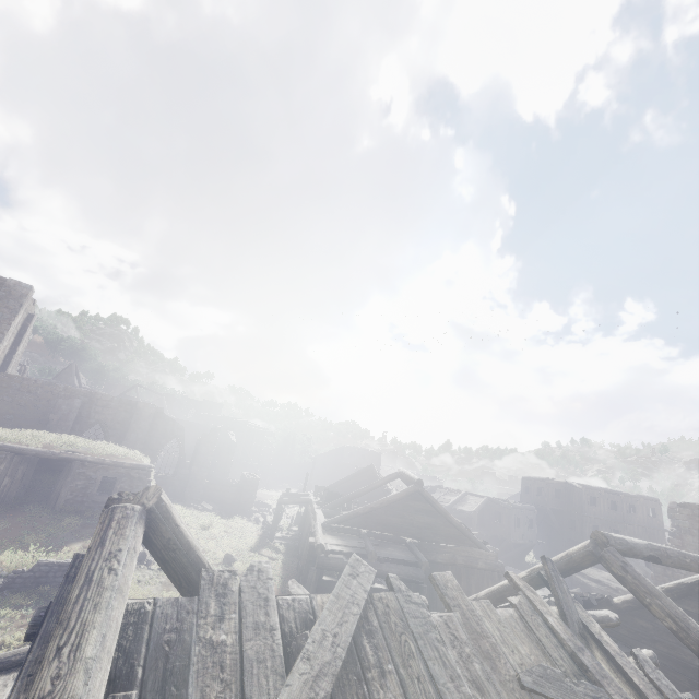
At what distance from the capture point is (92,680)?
2.44 metres

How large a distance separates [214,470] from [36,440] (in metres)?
24.2

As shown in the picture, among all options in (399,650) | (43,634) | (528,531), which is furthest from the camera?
(528,531)

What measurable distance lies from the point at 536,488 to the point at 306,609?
1750 inches

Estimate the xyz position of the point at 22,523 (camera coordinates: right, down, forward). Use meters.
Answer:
(-14.45, 7.69, 15.44)

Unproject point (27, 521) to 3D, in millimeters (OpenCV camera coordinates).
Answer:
(-14387, 7694, 15633)

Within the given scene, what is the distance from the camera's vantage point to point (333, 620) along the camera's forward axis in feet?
12.1

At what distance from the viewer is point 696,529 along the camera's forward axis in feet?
76.2

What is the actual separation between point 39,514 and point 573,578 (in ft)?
116

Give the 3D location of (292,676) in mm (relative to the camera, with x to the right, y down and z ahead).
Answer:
(-499, 2848, 3043)

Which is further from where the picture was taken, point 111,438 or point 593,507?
point 593,507

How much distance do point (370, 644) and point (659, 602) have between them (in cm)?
643

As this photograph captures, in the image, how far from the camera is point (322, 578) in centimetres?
1580

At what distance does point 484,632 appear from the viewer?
4418 mm

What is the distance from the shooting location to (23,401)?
906 inches

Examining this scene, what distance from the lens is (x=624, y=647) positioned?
1001 cm

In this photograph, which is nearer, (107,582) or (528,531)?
(107,582)

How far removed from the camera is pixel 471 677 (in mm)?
3834

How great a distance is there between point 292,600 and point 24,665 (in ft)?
7.24

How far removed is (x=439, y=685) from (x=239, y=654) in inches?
82.2

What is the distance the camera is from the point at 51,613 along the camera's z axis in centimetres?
288

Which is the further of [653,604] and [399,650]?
[653,604]

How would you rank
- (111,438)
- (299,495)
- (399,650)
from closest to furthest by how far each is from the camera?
(399,650)
(111,438)
(299,495)
